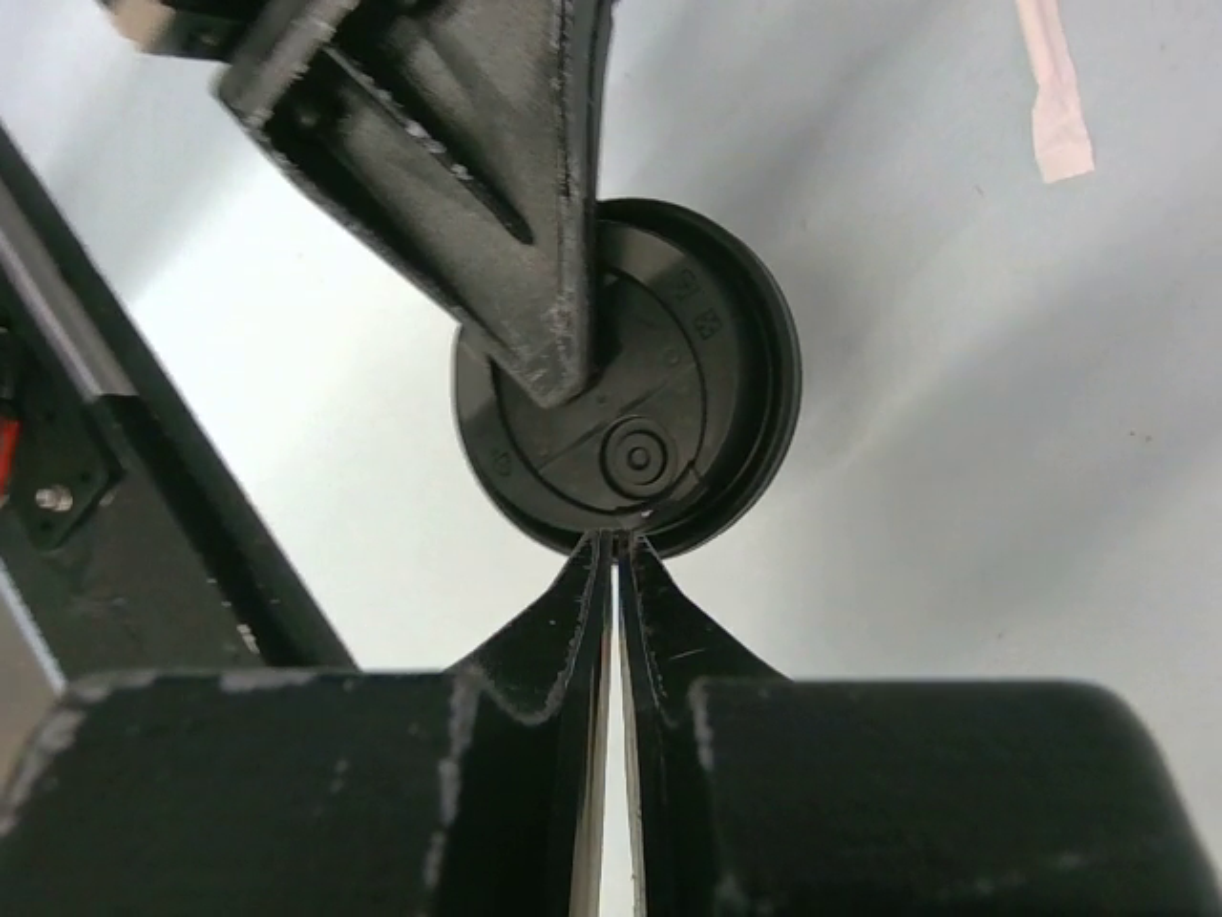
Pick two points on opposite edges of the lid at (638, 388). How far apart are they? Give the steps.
Real size ≈ 8.2 cm
Edge pixels: (504, 512), (766, 272)
Size in the image = √((766 - 504)² + (512 - 272)²) = 355 px
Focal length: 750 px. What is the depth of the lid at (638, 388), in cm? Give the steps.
Depth = focal length × real size / size in the image = 750 × 8.2 / 355 = 17.3 cm
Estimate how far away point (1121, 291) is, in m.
0.218
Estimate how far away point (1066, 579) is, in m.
0.225
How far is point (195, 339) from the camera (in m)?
0.351
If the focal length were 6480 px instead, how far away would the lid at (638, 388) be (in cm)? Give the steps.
Depth = focal length × real size / size in the image = 6480 × 8.2 / 355 = 149.7 cm
